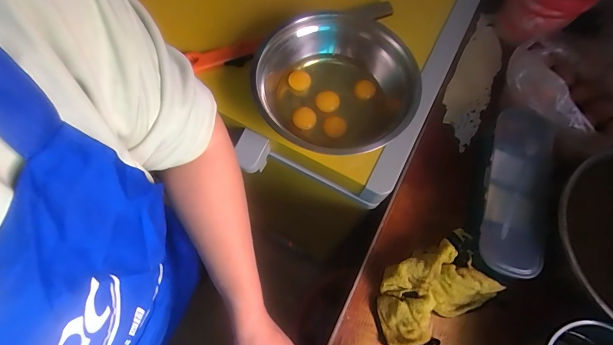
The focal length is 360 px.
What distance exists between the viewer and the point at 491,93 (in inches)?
25.69

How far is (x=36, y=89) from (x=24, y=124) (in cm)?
1.9

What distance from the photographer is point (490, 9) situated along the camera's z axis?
0.71 m

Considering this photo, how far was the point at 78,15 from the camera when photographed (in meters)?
0.20

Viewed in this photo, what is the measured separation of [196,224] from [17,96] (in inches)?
8.95

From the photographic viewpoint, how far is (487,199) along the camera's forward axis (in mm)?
531

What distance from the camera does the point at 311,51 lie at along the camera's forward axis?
1.894ft

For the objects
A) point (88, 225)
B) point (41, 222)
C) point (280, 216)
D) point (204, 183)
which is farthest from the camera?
point (280, 216)

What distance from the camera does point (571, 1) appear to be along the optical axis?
0.58 m

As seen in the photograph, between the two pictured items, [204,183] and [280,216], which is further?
[280,216]

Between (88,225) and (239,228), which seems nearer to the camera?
(88,225)

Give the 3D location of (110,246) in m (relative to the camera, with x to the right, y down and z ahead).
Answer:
(-0.128, 0.048, 0.231)

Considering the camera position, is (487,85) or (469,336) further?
(487,85)

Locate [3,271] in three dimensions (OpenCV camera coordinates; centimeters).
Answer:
(-14.9, 4.9, 17.3)

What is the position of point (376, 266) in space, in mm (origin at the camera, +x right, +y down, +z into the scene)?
(105, 143, 560)

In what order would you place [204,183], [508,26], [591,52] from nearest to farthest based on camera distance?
[204,183] → [591,52] → [508,26]

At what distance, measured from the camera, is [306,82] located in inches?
23.45

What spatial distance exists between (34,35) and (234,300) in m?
0.30

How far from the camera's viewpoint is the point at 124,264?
24.4cm

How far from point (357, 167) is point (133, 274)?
35.5 centimetres

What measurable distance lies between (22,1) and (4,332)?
0.16 meters

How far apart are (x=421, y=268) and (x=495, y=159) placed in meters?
0.20

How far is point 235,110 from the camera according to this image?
581 millimetres
